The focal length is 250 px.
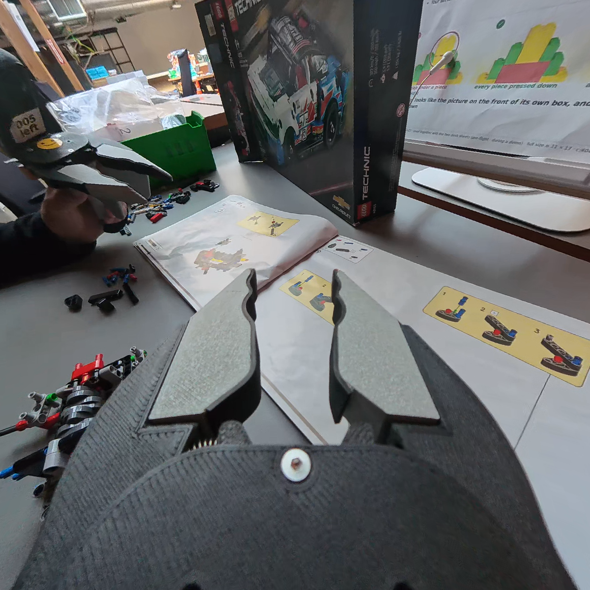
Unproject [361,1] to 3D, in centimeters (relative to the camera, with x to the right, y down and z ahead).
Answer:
(5.2, -22.9, 19.3)

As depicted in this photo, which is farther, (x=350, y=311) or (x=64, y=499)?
(x=350, y=311)

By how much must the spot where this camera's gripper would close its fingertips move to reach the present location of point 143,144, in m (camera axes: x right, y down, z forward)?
(-0.314, -0.299, 0.362)

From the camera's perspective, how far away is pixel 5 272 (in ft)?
1.219

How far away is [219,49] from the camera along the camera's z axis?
46.7 centimetres

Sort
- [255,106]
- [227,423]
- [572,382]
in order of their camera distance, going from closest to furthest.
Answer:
[227,423] → [572,382] → [255,106]

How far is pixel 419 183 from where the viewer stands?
377 millimetres

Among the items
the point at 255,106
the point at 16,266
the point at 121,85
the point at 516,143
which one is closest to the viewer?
the point at 516,143

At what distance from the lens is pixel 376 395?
0.222 feet

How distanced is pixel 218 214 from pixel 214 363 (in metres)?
0.397

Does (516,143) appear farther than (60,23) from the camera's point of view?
No

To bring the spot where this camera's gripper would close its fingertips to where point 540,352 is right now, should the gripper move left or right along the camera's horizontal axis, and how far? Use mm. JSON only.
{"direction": "right", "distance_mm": 170}

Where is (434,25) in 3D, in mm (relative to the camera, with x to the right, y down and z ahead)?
(155, -301, 277)

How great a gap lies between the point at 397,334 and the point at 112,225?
0.437 metres

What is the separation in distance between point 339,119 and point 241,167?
0.382 meters

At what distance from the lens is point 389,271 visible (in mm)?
252

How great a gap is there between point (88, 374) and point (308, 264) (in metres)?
0.223

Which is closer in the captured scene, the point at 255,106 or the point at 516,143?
the point at 516,143

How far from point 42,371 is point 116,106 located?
0.634 meters

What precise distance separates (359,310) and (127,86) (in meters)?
0.817

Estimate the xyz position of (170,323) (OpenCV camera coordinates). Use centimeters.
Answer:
(-13.0, 2.9, 26.0)

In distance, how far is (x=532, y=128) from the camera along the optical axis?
0.724 feet

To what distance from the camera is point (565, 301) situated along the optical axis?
200 millimetres

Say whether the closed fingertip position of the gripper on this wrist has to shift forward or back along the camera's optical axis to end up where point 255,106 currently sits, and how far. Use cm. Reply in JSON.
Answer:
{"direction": "forward", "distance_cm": 33.3}

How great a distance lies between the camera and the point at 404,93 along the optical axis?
0.248m

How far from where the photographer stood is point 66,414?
16.9 centimetres

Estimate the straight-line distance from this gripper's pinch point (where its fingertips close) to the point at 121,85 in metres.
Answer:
0.765
